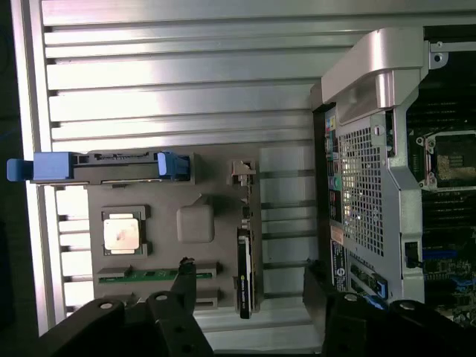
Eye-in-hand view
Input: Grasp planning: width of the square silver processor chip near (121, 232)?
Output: Around 1.7in, I'd say.
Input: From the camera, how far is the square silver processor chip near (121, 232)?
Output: I'd say 14.0in.
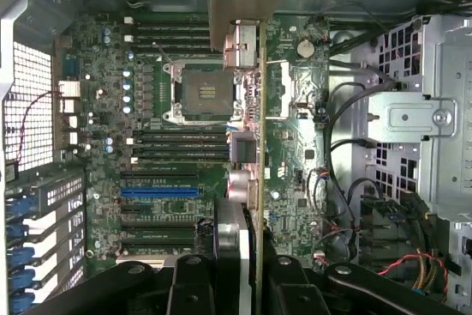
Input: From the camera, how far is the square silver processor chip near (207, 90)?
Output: I'd say 15.4in.
